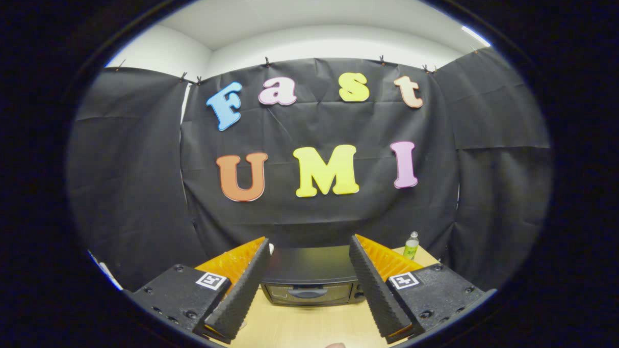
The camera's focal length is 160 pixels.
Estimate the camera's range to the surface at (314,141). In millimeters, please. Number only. 901
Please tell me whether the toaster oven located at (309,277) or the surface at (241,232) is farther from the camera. surface at (241,232)
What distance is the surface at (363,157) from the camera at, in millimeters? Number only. 896
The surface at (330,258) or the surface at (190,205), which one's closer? surface at (330,258)
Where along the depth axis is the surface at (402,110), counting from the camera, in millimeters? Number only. 879
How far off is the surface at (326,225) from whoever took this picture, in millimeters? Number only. 882
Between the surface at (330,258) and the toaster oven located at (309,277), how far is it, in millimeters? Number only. 134
